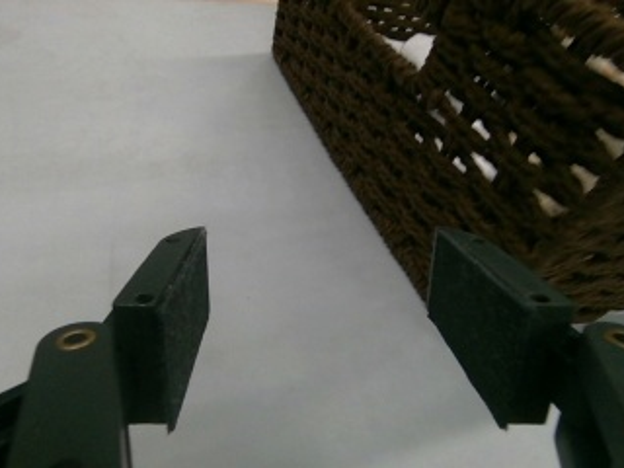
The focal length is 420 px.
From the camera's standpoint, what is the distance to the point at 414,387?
174mm

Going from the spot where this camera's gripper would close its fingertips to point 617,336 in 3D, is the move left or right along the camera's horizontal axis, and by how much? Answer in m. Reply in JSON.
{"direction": "right", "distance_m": 0.047}

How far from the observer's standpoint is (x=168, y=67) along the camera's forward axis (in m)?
0.293

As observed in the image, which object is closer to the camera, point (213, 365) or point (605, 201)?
point (605, 201)

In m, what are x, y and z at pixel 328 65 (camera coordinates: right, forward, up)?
(0.009, 0.248, 0.098)

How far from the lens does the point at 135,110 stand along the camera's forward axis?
0.255m

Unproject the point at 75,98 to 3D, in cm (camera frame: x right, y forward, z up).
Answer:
(-14.8, 25.2, 8.5)

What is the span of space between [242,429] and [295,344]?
40 millimetres

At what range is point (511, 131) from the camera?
0.522ft

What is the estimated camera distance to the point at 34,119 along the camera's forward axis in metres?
0.232

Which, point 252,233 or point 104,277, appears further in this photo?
point 252,233

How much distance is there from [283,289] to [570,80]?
129 mm

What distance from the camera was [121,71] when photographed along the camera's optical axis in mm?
280

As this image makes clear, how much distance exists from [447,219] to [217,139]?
0.464ft

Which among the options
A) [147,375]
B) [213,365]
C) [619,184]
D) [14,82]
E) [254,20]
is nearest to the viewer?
[147,375]

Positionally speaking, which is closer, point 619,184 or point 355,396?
point 619,184

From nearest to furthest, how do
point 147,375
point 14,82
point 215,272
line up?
point 147,375, point 215,272, point 14,82

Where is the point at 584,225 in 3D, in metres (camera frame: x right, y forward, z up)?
(0.085, 0.140, 0.003)

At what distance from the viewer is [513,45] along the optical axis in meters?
0.151

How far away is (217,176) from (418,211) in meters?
0.108

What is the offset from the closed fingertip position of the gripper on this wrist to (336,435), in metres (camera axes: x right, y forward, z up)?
(0.009, 0.041, -0.066)

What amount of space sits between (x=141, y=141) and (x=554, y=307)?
0.226 m

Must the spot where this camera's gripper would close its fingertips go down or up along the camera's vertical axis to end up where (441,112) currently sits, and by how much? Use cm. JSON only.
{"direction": "up", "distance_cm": 5.8}

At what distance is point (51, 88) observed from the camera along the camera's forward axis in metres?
0.253

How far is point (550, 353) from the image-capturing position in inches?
2.83

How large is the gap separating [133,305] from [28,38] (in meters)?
0.318

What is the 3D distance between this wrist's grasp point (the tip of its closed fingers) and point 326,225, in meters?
0.109
